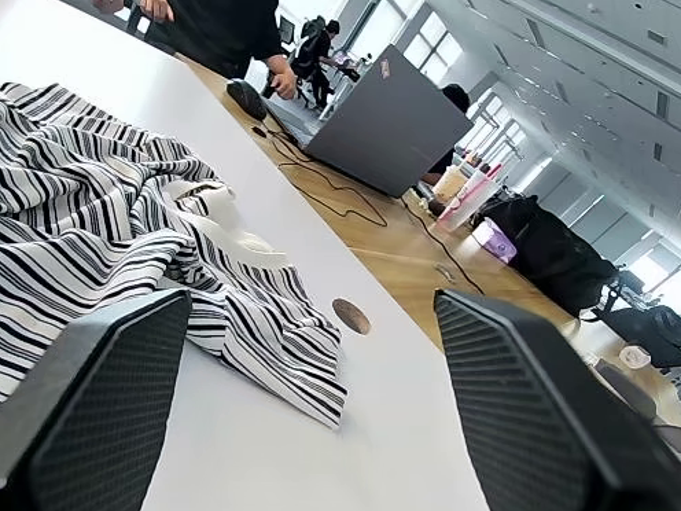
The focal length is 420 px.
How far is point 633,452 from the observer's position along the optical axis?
5.2 centimetres

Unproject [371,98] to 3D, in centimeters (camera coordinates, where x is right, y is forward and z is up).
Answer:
(5.5, 78.4, 28.7)

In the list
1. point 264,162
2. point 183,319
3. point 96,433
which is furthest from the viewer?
point 264,162

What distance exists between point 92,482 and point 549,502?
6.7 cm

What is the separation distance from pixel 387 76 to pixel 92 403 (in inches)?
31.08

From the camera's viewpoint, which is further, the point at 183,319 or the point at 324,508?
the point at 324,508

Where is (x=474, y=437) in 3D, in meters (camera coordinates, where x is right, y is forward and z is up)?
(0.027, 0.084, -0.037)

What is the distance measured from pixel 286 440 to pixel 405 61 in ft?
2.307

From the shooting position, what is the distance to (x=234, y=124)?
633 mm

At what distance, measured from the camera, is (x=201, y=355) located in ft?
0.771

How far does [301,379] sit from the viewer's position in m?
0.263

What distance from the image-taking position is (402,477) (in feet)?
0.862

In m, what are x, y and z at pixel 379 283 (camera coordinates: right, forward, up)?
(0.046, 0.493, -0.034)

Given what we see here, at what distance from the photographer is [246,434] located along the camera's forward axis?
214 mm

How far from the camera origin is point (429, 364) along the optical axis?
0.409 metres

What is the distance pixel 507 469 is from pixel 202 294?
22.8 cm

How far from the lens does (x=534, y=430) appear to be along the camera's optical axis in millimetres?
63

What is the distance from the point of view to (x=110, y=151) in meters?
0.351

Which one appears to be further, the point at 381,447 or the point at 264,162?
the point at 264,162

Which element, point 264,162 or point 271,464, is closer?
point 271,464

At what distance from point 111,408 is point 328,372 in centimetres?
22.6

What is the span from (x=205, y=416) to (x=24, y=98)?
312 millimetres

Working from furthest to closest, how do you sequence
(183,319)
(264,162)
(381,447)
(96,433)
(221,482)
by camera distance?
(264,162) → (381,447) → (221,482) → (183,319) → (96,433)
